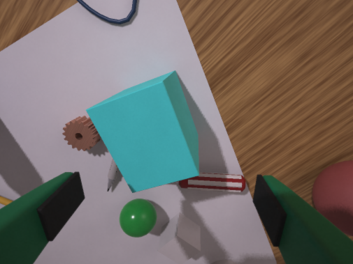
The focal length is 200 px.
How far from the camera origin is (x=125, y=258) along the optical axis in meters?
0.290

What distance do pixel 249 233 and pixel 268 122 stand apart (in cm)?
15.4

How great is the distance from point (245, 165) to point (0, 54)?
266mm

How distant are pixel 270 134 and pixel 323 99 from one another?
5.5 centimetres

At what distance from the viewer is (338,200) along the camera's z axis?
0.534 feet

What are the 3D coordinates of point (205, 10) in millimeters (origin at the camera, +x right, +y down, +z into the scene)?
(24, -99, 168)

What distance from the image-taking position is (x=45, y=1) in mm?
178

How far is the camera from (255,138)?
20.4 centimetres

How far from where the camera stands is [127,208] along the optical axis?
21.7 cm

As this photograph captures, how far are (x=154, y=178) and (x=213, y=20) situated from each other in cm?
13.7

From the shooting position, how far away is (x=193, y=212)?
0.246m

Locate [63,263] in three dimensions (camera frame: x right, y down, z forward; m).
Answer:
(-0.176, 0.209, 0.307)

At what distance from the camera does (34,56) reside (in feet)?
0.639

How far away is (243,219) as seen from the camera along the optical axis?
243 millimetres

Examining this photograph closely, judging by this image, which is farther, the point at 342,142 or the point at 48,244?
the point at 48,244
